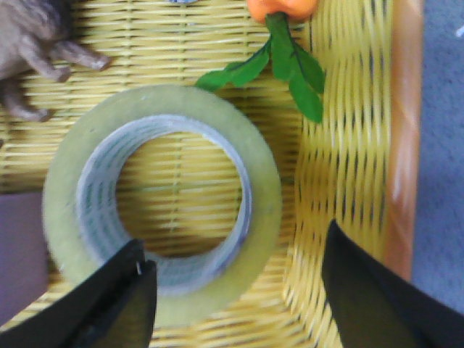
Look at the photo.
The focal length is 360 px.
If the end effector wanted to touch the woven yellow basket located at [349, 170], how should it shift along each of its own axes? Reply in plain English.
You'd move 0.055 m to the right, 0.007 m up and 0.066 m forward.
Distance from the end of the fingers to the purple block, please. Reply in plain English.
The gap is 0.142 m.
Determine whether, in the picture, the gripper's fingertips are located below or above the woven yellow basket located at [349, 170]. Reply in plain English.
In the picture, the gripper's fingertips are below the woven yellow basket located at [349, 170].
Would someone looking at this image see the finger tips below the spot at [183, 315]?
No.
